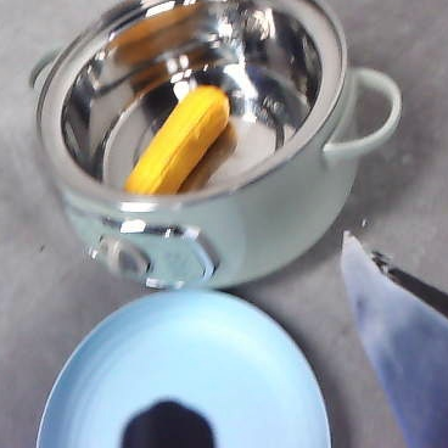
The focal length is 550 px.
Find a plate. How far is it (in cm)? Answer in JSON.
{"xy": [186, 375], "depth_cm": 40.2}
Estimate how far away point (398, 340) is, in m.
0.11
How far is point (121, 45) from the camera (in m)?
0.48
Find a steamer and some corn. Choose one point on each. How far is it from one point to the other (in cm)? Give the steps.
Steamer: pixel (247, 205), depth: about 34.8 cm
Corn: pixel (180, 141), depth: about 44.2 cm
Offset across the image: about 5.7 cm
Depth offset = 44.2 - 34.8 = 9.4 cm
Straight-line distance = sqrt(offset across the image^2 + depth offset^2) = sqrt(5.7^2 + 9.4^2) = 11.0 cm
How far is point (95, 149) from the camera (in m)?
0.46
